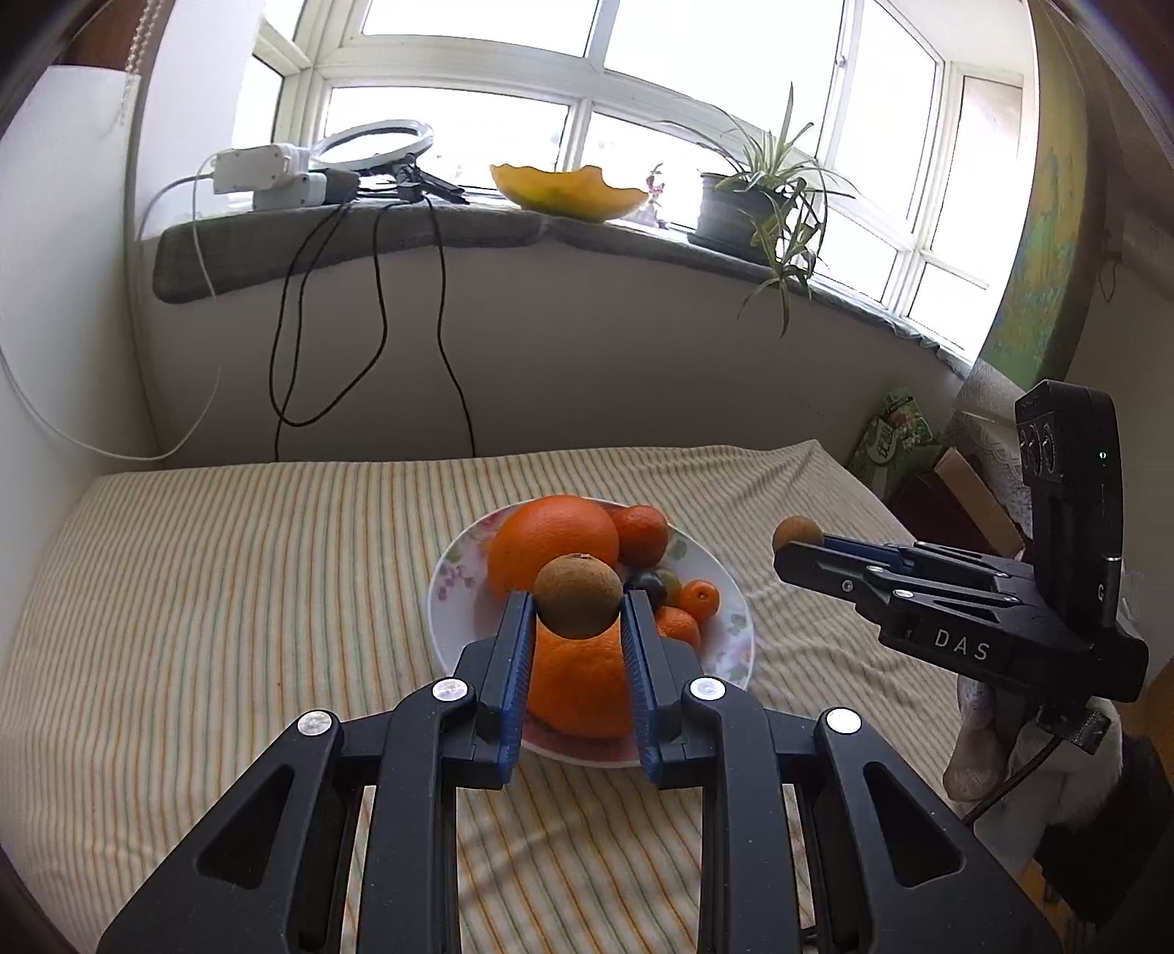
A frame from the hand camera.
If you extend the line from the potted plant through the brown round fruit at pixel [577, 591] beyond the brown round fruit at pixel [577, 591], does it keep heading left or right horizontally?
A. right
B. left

B

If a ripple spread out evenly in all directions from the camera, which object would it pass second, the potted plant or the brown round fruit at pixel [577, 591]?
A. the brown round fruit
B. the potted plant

B

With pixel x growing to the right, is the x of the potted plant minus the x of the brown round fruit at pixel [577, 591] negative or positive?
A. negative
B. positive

B

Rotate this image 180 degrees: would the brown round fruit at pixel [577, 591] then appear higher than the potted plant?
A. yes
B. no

A

